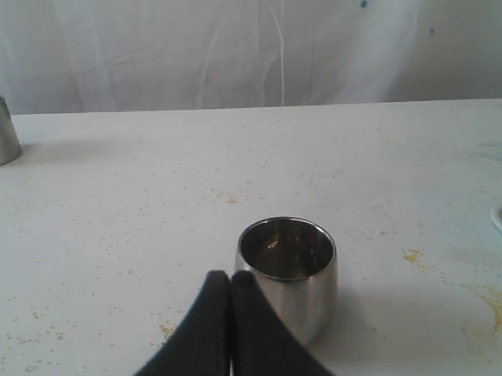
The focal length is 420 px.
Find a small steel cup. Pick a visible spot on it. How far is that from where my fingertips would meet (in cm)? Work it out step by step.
Where the fingertips would meet: at (230, 302), depth ≈ 12.0 cm
Small steel cup: at (289, 254), depth ≈ 32.9 cm
Forward = object depth − fingertip depth = 32.9 − 12.0 = 20.9 cm
Right of the fingertips ≈ 4.9 cm
Down from the fingertips ≈ 1.9 cm
Distance = √(forward² + right² + down²) = √(20.9² + 4.9² + 1.9²) = 21.6 cm
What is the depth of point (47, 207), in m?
0.475
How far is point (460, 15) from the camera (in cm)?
69.1
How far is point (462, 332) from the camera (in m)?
0.313
